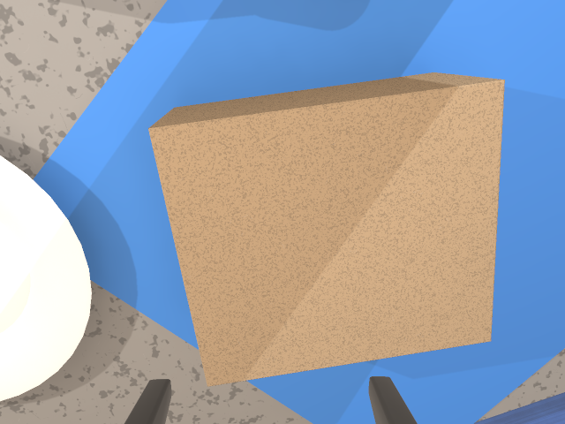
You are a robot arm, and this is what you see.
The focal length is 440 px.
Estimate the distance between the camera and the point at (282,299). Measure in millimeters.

About 212 mm

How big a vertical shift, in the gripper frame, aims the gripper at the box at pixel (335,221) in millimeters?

Up by 30 mm

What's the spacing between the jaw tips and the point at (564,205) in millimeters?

About 251 mm

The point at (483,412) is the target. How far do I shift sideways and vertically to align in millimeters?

Right by 168 mm / down by 165 mm

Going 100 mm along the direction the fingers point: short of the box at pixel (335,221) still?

No

